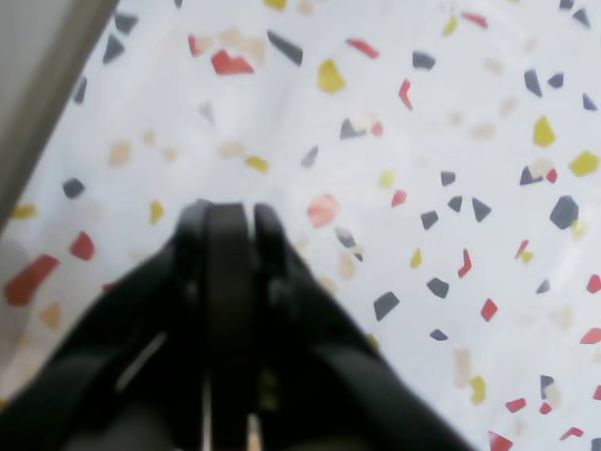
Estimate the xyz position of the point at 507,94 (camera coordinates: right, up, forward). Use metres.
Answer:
(0.085, 0.054, 0.263)

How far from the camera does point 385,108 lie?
0.244m

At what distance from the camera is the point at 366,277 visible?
24.1 centimetres

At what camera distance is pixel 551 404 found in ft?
0.895

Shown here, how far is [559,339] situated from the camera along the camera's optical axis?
0.274 meters

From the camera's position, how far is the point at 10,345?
0.185 meters

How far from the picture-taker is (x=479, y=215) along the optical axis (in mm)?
259

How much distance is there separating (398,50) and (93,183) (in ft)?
0.433

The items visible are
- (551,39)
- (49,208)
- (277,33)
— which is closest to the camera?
(49,208)

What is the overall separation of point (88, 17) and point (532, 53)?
183 millimetres

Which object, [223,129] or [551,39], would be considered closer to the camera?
[223,129]

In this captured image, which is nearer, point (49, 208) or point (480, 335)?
point (49, 208)

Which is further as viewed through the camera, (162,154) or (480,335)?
(480,335)

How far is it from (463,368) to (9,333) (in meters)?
0.186

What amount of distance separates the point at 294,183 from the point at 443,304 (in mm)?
84

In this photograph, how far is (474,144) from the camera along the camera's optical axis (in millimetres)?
258

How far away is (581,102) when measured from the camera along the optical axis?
0.903ft

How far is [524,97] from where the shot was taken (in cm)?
26.6

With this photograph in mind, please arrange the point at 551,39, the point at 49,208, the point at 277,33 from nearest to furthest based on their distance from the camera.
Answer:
the point at 49,208
the point at 277,33
the point at 551,39

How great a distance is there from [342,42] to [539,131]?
9.7 centimetres

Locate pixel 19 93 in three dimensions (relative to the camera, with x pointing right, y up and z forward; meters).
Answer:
(-0.098, 0.046, 0.196)

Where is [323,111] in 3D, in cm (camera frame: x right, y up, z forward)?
(0.8, 4.4, 23.5)

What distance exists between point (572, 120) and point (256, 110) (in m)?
0.143
